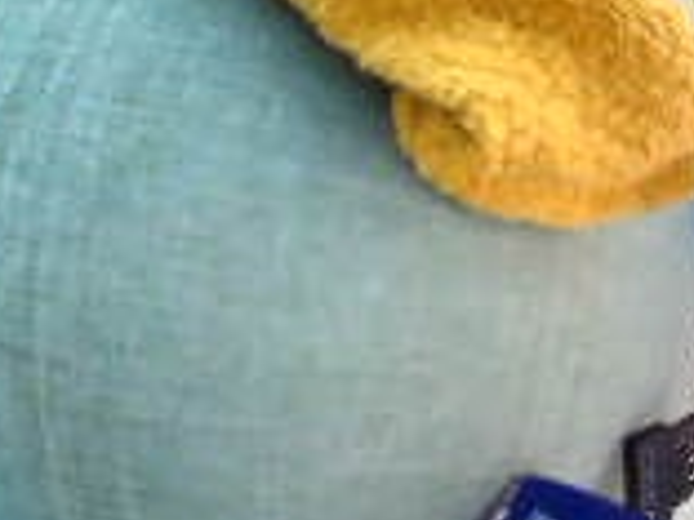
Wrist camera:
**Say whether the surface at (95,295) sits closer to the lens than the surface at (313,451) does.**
yes

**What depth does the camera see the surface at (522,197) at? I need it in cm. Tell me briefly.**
About 11.5 cm from the camera.

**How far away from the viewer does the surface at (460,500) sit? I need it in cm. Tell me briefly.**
Somewhere near 13.4 cm.

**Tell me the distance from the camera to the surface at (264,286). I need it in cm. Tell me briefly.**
About 10.6 cm from the camera.

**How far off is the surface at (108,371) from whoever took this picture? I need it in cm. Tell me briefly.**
Depth: 9.2 cm.

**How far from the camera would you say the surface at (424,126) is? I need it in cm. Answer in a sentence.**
The camera is 10.3 cm from the surface at (424,126).

